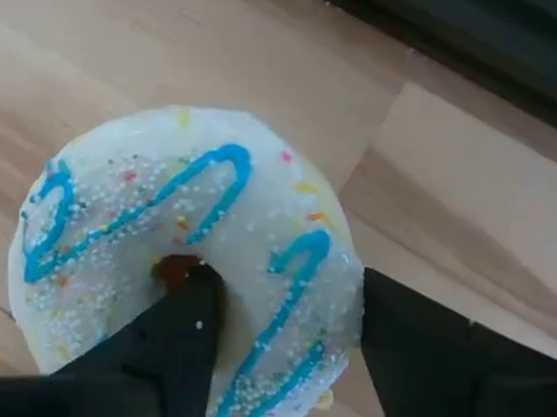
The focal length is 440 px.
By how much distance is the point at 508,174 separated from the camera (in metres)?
0.120

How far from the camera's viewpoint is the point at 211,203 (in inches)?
3.43

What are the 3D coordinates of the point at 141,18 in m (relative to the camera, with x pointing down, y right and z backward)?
(-0.053, -0.038, -0.120)

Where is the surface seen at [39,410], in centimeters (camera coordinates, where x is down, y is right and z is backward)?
(1.7, -2.0, -3.4)

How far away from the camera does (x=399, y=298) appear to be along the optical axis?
89mm

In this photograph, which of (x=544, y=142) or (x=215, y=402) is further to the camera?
(x=544, y=142)

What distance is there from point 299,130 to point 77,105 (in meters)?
0.063

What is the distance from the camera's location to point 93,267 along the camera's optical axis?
0.088 metres

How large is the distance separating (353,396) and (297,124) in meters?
0.076

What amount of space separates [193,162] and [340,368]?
2.09 inches

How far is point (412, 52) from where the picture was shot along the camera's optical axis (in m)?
0.120

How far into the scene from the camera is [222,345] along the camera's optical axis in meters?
0.092

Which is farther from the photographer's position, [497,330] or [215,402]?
[497,330]

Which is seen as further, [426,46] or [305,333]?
[426,46]

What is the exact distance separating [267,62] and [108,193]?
5.9cm

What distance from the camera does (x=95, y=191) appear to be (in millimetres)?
86

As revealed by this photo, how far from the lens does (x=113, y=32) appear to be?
0.120 metres

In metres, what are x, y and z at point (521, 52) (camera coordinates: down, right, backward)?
(-0.037, 0.058, -0.109)

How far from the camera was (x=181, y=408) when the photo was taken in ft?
0.227

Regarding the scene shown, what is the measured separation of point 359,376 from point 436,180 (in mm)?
57

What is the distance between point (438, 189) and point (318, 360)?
5.8cm
